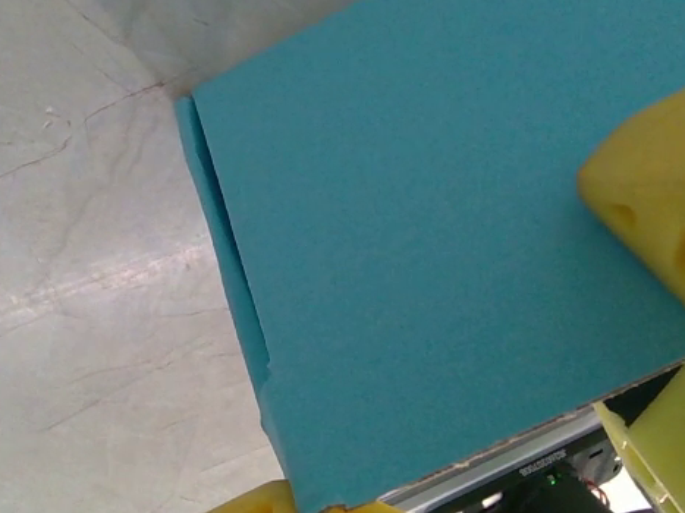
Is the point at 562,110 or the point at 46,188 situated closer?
the point at 562,110

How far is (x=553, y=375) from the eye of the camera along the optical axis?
86mm

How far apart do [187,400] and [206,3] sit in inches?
6.38

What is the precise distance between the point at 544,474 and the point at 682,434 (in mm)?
348

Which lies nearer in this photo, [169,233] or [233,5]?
[233,5]

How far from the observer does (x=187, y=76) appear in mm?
190

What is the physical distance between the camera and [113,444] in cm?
24.2

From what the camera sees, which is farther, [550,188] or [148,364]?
[148,364]

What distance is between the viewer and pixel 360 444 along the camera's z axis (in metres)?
0.09

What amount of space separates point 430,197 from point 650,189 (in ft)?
0.14

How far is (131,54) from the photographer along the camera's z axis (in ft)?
0.58

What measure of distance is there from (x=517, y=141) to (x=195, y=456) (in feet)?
0.73

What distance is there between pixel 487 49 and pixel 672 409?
0.299ft

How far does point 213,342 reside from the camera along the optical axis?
244 millimetres

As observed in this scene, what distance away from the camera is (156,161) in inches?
7.75

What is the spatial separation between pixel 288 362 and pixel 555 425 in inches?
15.72

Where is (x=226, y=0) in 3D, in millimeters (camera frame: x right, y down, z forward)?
(-37, -81, 186)

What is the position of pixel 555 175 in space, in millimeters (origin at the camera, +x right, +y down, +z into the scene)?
(38, -14, 108)

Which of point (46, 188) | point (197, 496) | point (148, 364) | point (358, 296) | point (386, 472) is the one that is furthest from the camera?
point (197, 496)

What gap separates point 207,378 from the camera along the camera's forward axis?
0.25 meters

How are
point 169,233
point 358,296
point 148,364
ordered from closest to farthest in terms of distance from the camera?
point 358,296
point 169,233
point 148,364

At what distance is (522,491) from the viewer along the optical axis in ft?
1.44

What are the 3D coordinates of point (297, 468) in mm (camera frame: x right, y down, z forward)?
(-7, 32, 86)
